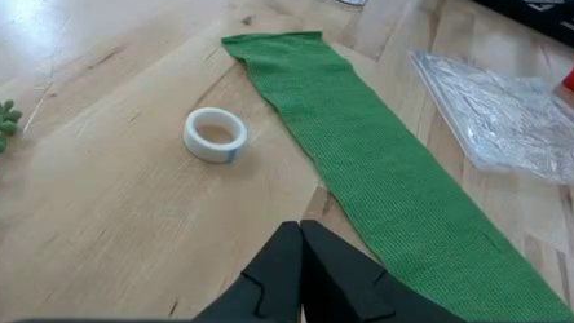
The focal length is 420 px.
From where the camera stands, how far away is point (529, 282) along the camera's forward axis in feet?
0.80

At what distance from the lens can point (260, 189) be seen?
0.23 meters

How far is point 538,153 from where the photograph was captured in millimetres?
355

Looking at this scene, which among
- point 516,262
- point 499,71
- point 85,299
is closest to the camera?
point 85,299

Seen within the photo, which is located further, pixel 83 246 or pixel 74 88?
pixel 74 88

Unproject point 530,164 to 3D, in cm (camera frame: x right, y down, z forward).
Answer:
(18.9, 0.3, 33.5)

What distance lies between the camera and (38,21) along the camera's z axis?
10.45 inches

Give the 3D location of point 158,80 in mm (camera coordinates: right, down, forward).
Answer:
(-82, -51, 262)

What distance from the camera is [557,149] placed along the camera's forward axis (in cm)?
37.0

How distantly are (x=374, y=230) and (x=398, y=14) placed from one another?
33.2 centimetres

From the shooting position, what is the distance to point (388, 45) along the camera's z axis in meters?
0.41

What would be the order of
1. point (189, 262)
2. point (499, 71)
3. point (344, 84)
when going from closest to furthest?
point (189, 262)
point (344, 84)
point (499, 71)

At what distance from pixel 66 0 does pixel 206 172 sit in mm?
182

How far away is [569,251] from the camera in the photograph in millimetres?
276

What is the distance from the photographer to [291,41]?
35.1 cm

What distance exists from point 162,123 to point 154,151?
0.02 metres

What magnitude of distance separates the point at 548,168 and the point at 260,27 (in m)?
0.26

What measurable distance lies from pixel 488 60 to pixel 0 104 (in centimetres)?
46.0

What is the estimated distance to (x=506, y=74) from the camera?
18.13 inches

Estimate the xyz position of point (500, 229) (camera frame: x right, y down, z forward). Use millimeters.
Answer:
(134, 43, 269)

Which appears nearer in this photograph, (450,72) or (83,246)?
(83,246)

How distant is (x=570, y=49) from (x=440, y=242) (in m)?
0.51

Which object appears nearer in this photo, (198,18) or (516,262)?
(516,262)
